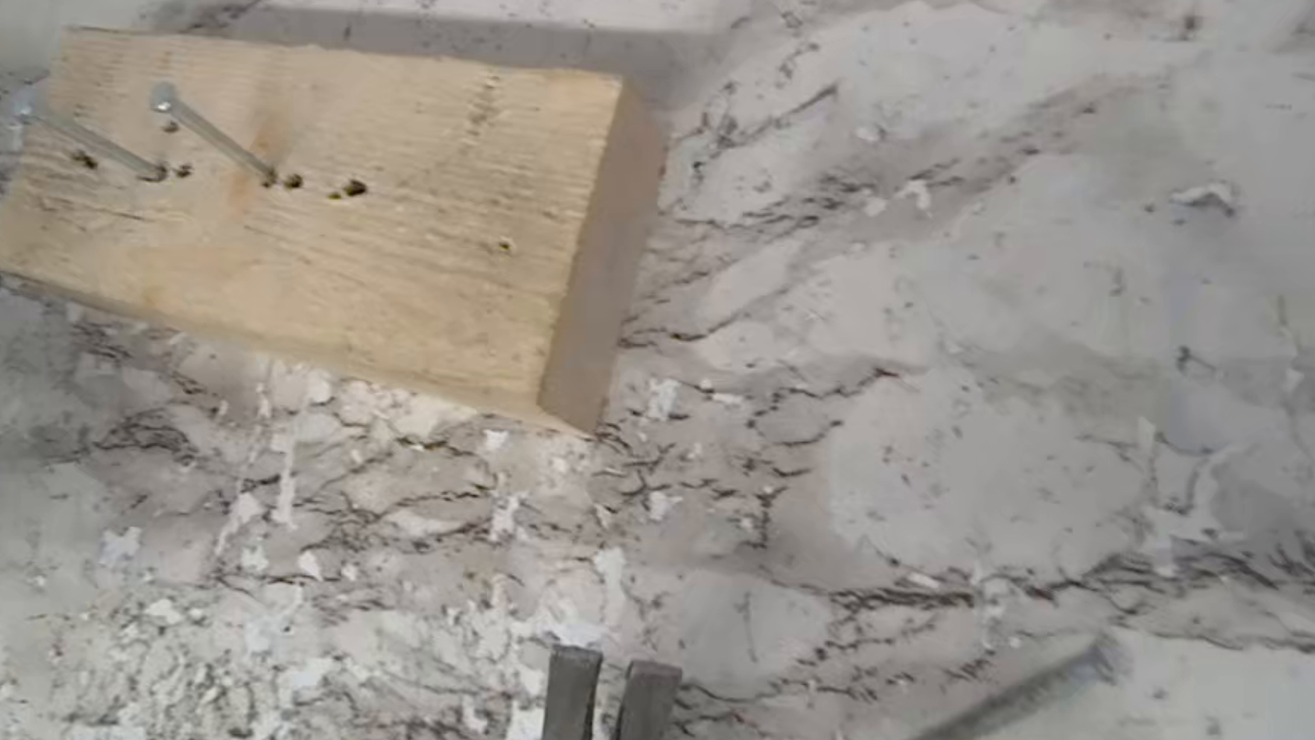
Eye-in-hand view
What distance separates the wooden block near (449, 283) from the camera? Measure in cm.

25.1 centimeters

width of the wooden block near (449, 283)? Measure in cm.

8.0 centimeters

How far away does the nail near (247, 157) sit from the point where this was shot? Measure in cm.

27.3 centimeters

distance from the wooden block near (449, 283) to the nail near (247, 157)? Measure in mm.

68 millimeters

